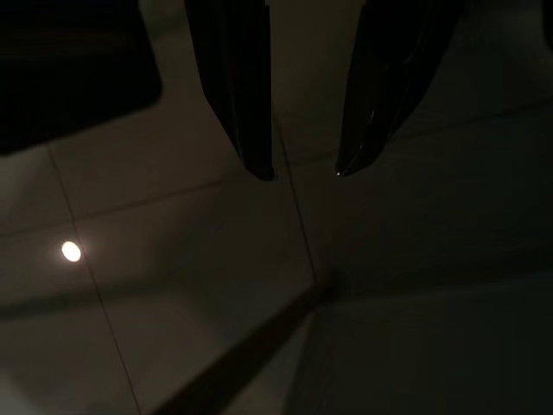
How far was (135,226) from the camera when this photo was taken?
2.809 feet

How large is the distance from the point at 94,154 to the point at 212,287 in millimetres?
439

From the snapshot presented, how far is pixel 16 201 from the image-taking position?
0.918 meters

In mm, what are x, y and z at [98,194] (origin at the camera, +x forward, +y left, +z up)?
(861, 452, 49)

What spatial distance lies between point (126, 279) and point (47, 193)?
1.006 ft

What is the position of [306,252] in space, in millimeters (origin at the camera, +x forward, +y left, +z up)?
(776, -64, -87)

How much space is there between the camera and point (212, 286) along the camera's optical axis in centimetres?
84.6

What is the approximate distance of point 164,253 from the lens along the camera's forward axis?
0.855 m

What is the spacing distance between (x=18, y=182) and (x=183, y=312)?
56.1 centimetres

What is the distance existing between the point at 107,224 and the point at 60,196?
0.151 meters

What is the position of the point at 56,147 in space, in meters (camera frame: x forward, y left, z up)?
(0.859, 0.559, 0.167)

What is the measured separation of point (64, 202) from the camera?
886 mm

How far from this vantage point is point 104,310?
93.2 centimetres

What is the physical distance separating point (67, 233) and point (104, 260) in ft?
0.412

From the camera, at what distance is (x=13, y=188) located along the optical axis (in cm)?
91.0

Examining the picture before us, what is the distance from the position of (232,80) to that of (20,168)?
1.060 m

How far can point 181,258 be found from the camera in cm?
84.9

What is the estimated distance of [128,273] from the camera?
0.888 meters
